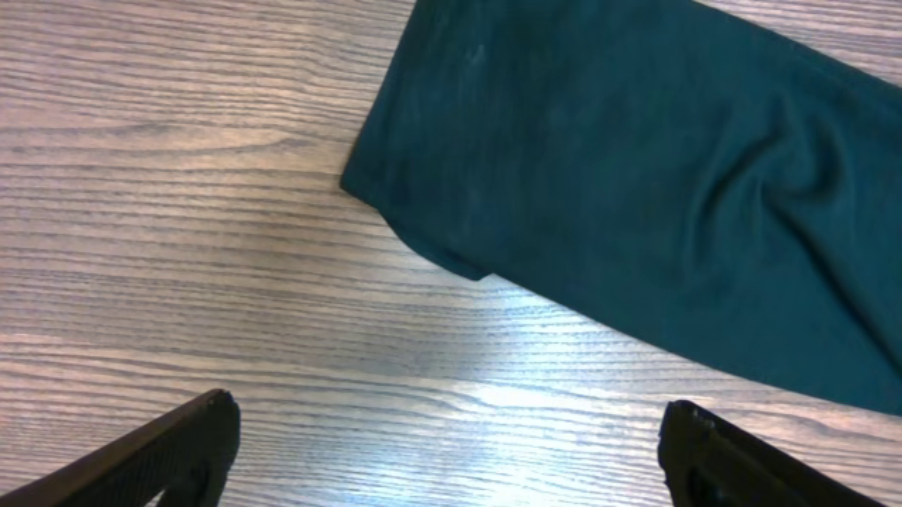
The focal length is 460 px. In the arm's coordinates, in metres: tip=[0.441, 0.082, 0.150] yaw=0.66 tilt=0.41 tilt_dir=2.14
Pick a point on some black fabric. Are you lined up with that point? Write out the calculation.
Black fabric: pixel (622, 152)
Going straight down, the gripper lands at: (439, 302)
Offset right in the image ≈ 0.098 m
Offset up in the image ≈ 0.082 m
Image right, in the arm's axes = (cos(yaw), sin(yaw)) = (cos(0.66), sin(0.66)) = (0.790, 0.613)
Image up, in the arm's axes = (-sin(yaw), cos(yaw)) = (-0.613, 0.790)
Move = offset right · image right + offset up · image up = 0.098 · (0.790, 0.613) + 0.082 · (-0.613, 0.790) = (0.027, 0.125) m
Target = tip + move = (0.441, 0.082) + (0.027, 0.125) = (0.468, 0.207) m
Distance to move = √(0.027² + 0.125²) = 0.128 m
Lined up (within 0.02 m)? 0.128 ≥ 0.02, so no
